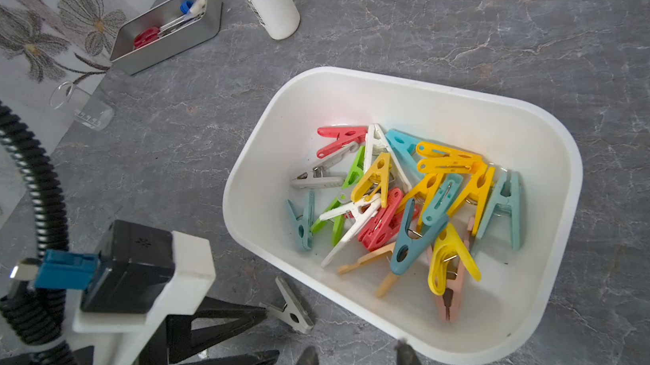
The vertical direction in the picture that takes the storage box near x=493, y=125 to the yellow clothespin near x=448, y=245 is down.
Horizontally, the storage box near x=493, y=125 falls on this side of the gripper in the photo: right
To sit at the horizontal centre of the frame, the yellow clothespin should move left.
